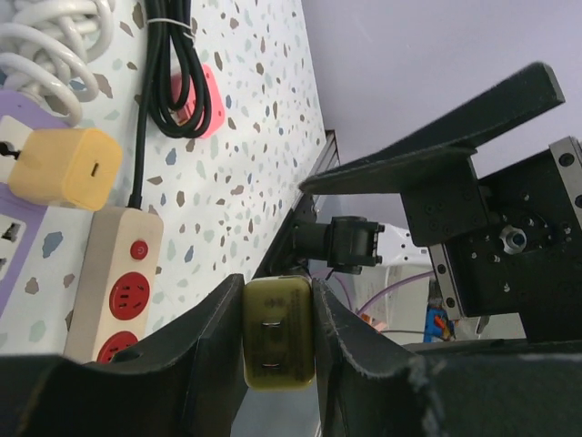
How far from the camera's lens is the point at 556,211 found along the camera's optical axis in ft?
0.55

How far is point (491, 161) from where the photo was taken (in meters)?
0.70

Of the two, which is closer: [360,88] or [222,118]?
[222,118]

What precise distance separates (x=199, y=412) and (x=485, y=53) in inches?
27.67

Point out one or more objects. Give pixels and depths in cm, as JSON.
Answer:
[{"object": "silver rail", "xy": [568, 173], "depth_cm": 16.0}]

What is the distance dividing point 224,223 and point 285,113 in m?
0.23

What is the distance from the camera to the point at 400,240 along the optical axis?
52.5cm

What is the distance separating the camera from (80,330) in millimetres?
253

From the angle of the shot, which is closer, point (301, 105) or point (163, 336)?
point (163, 336)

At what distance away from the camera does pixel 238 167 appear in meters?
0.46

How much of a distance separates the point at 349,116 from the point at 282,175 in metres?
0.27

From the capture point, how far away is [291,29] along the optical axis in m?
0.57

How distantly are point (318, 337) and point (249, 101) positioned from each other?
0.43 meters

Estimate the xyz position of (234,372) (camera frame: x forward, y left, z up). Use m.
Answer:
(0.102, 0.018, -0.044)

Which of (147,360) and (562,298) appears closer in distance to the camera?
(147,360)

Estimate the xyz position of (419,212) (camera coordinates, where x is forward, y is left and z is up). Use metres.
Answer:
(0.217, -0.075, 0.005)

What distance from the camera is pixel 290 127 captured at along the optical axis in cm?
59.5

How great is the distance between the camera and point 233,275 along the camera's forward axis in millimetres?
138
